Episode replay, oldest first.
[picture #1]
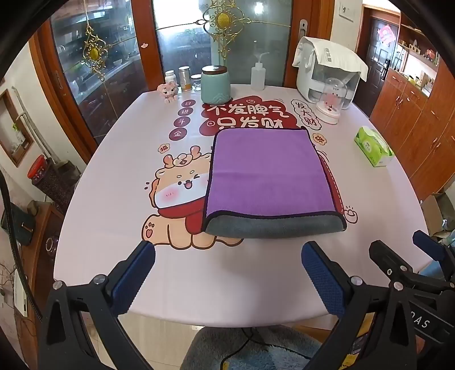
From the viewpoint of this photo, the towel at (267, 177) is fifteen inches away.
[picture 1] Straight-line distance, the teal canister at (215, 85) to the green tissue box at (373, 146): twenty-two inches.
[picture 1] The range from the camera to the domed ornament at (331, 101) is nineteen inches.
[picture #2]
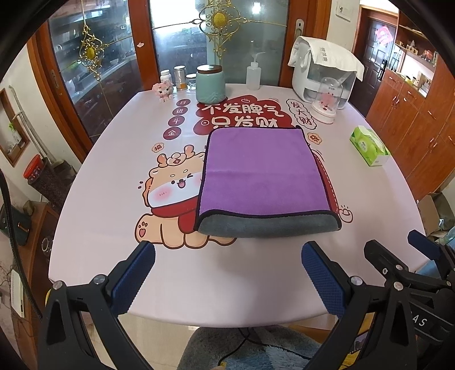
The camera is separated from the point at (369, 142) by sixteen inches.
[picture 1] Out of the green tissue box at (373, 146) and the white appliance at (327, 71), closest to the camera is the green tissue box.
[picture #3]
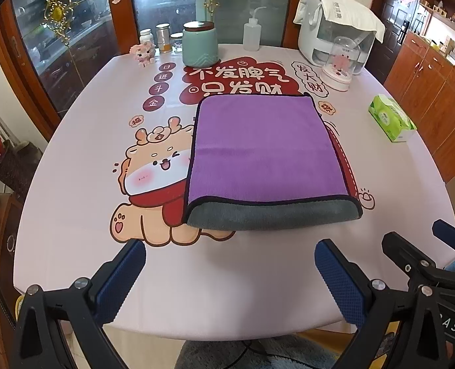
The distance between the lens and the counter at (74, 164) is fourteen inches.
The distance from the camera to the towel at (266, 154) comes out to fourteen inches.
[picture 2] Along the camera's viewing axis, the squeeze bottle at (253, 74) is twenty-four inches out.
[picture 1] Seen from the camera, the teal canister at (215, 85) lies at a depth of twenty inches.
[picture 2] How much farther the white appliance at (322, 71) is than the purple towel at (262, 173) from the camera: four inches.
